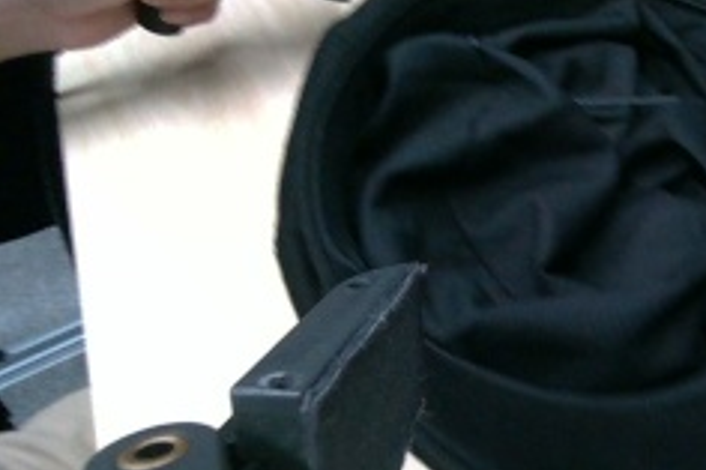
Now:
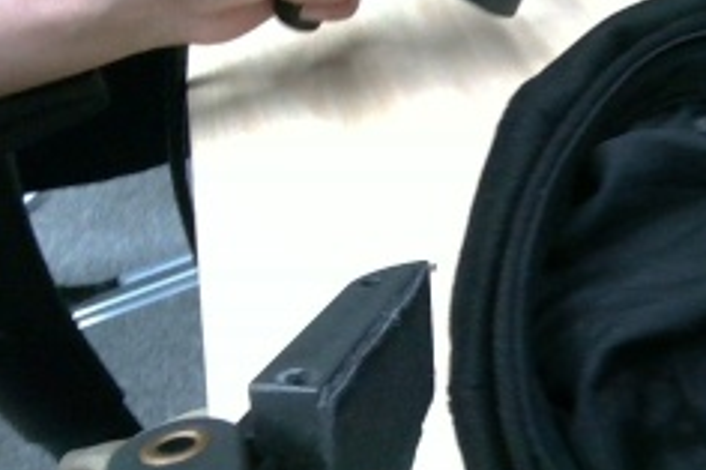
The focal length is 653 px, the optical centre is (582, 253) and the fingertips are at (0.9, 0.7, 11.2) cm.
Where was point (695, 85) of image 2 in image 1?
[472, 20]
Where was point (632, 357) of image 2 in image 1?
[409, 188]
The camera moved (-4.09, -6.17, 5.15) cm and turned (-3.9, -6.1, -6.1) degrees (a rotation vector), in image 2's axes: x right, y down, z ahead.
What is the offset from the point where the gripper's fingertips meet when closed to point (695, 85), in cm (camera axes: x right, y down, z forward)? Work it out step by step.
Same point in image 1: (472, 20)
Lens distortion: small
Corrected for the turn = (472, 20) rotated by (3.9, 6.1, 6.1) degrees = (568, -36)
Parallax in x = 568 − 695 = -127 px
Pixels from centre = 568 − 582 = -14 px
Depth = (focal length × move right − pixels from centre × move ahead) ÷ parallax = (653 × (-4.09) − (-14) × 5.15) ÷ (-127) = (-2670.77 − (-72.1)) ÷ (-127) = -2598.67 ÷ (-127) = 20.5 cm
Right of the camera = (x − centre x) × depth ÷ focal length = (695 − 582) × 20.5 ÷ 653 = 3.5 cm
Down from the camera = (y − centre y) × depth ÷ focal length = (85 − 253) × 20.5 ÷ 653 = -5.3 cm
Offset = (right, down, depth) − fingertips = (3.5, -5.3, 20.5) − (0.9, 0.7, 11.2) = (2.6, -6.0, 9.3) cm
Between the fingers? no
